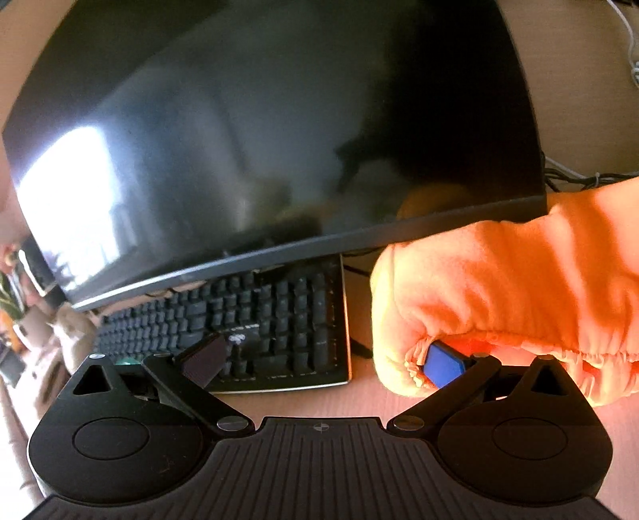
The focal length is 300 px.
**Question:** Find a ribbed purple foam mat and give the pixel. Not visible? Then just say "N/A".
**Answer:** N/A

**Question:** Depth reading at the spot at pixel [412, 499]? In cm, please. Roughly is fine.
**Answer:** 4 centimeters

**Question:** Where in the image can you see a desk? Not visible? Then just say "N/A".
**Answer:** [360, 396]

